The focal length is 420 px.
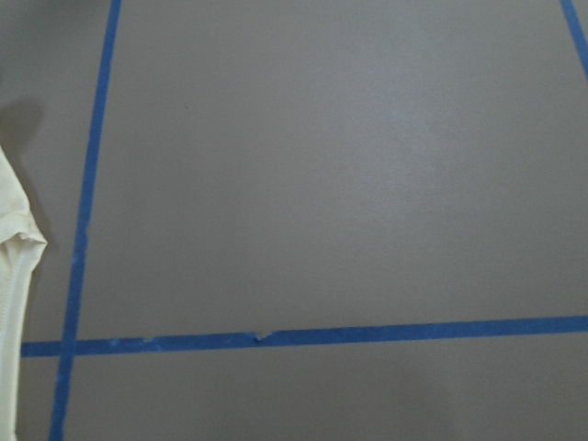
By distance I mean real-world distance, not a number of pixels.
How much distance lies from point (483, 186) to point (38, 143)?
0.35 m

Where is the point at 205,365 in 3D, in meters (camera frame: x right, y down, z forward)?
(-0.058, 0.094, 0.272)

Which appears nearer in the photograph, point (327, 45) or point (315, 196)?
point (315, 196)

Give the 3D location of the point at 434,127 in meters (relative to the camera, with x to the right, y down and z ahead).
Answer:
(0.106, -0.070, 0.325)

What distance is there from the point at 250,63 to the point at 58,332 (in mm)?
252

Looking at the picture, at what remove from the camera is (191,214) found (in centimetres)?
31.3

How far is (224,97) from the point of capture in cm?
34.9

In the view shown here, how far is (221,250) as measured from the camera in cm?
30.1

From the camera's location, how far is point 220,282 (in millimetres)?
292

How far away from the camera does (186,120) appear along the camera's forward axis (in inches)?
13.55

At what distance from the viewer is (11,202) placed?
32.3 cm

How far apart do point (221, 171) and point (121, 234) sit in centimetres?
8.7

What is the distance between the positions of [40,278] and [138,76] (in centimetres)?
18.2

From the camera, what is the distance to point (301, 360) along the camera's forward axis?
27.0 centimetres

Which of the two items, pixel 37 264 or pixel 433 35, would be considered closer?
pixel 37 264

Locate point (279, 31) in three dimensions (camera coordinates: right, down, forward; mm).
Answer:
(-13, -164, 371)

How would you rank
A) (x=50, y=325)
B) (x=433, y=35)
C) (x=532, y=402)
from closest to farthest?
(x=532, y=402), (x=50, y=325), (x=433, y=35)

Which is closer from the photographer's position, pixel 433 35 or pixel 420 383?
pixel 420 383

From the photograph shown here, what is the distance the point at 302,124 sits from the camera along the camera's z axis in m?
0.33

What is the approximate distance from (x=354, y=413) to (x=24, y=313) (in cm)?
23.2

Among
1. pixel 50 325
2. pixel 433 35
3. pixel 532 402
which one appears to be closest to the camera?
pixel 532 402

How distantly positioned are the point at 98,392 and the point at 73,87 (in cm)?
25.2

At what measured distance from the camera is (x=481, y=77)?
339 millimetres
